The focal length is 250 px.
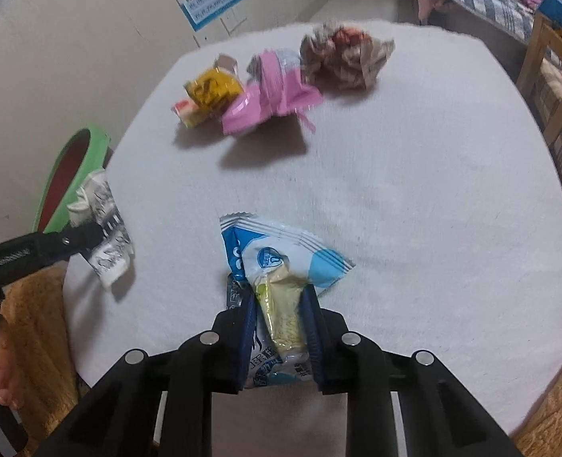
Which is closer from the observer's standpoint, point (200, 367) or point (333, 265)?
point (200, 367)

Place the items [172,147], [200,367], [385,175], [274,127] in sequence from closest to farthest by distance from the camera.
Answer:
[200,367] → [385,175] → [274,127] → [172,147]

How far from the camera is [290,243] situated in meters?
0.11

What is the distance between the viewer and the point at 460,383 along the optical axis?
0.154 ft

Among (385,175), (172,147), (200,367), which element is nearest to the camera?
(200,367)

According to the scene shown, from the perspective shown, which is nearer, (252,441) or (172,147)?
(252,441)

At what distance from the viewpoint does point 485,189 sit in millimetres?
134

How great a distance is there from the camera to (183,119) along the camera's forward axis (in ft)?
0.67

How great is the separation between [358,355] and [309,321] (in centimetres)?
2.8

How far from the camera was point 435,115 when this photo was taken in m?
0.17

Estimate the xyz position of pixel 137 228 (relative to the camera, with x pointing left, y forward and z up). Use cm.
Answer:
(13.9, 20.9, 0.1)

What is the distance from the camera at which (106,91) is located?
1.483 ft

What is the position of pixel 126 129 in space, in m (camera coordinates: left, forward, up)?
(0.437, 0.556, 0.282)

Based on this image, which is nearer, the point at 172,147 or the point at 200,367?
the point at 200,367

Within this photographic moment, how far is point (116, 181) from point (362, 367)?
0.32 metres

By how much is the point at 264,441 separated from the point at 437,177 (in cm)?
21.4

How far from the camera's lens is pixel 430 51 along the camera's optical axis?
0.20 m

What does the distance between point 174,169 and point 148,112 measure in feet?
0.55

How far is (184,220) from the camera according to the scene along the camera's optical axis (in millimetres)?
194

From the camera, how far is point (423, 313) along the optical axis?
0.12 meters

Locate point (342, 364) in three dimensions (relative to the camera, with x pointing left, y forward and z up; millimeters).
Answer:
(-19, 66, -42)

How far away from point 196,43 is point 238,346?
0.93 m

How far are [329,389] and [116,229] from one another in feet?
0.65
